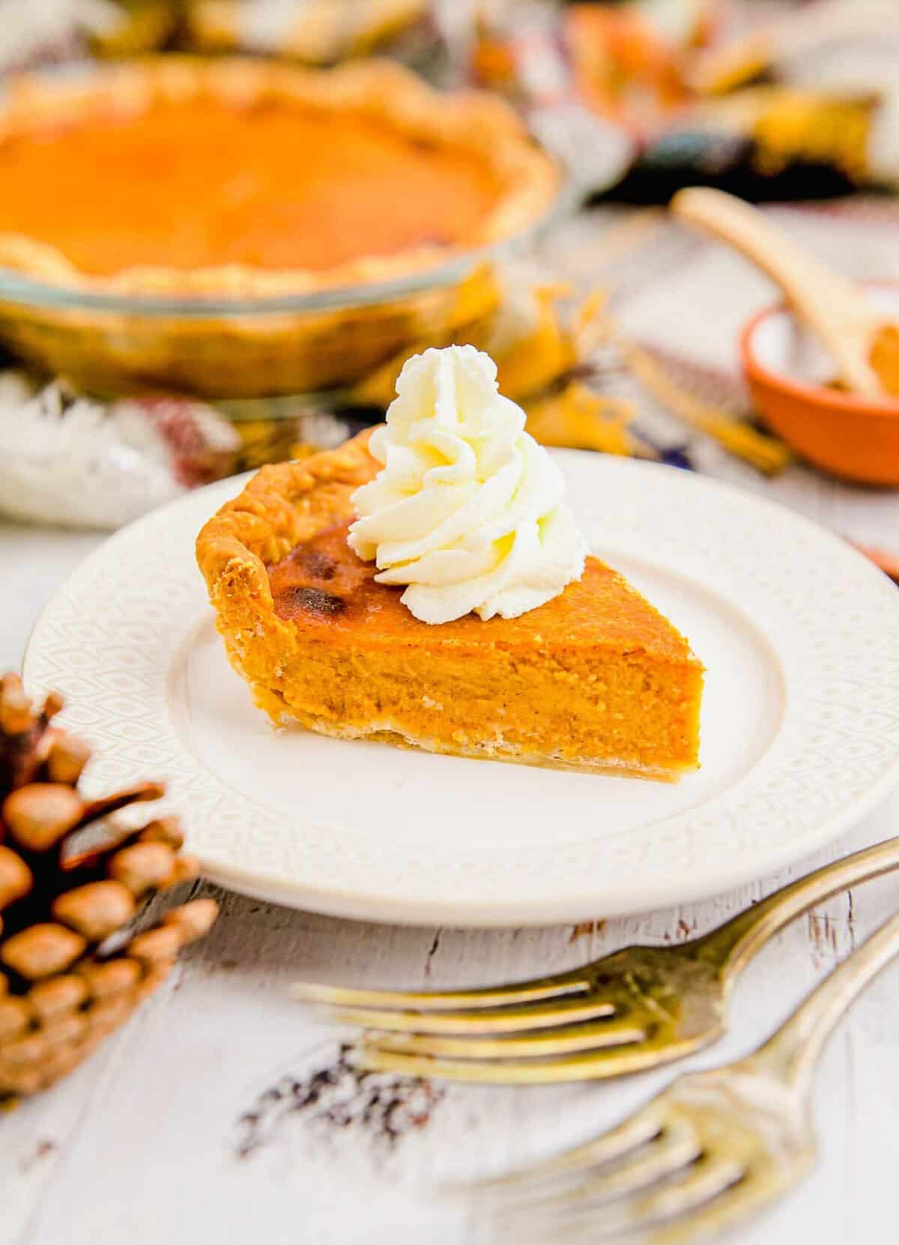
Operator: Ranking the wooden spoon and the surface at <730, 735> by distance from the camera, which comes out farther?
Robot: The wooden spoon
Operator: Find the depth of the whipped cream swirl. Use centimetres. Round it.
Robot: About 46 centimeters
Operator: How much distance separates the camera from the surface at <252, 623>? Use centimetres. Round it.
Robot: About 46 centimeters
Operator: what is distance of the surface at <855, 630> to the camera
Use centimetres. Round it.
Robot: About 47 centimeters
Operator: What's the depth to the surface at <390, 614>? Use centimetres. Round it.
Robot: About 46 centimeters
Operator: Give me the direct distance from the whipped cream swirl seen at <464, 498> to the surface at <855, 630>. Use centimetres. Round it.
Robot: About 10 centimeters
